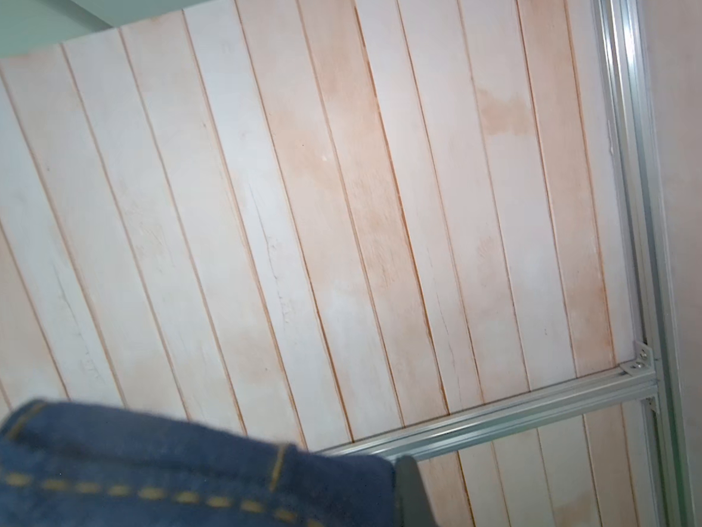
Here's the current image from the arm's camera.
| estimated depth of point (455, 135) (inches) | 18.6 |
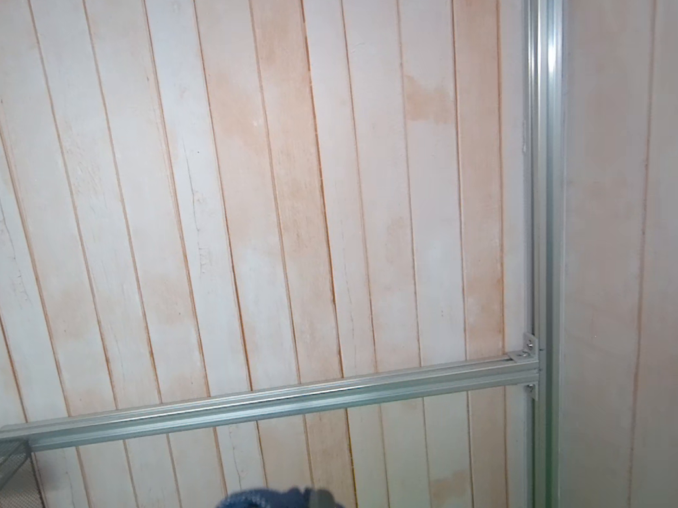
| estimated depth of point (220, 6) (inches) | 21.2 |
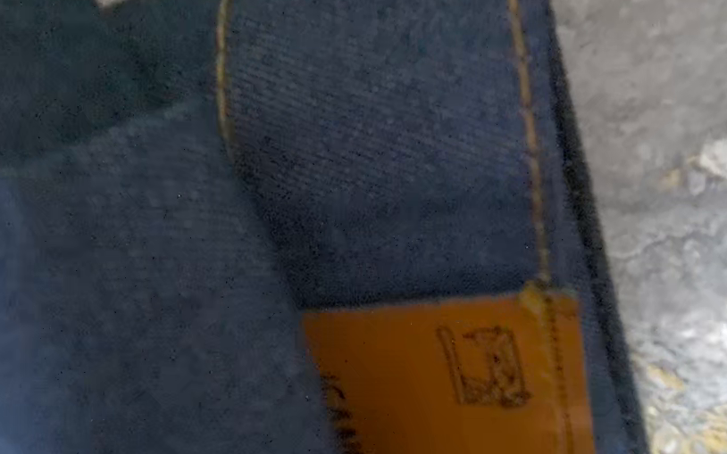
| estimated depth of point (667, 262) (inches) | 4.5 |
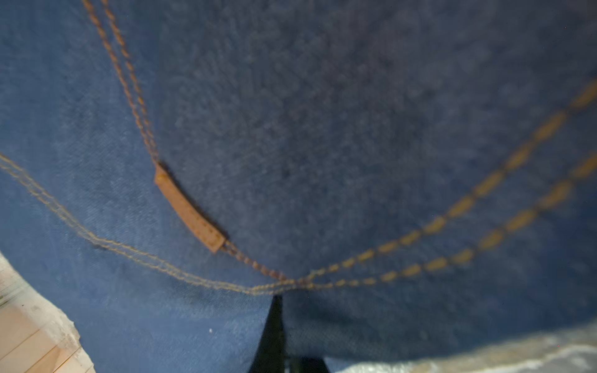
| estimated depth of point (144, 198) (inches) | 3.6 |
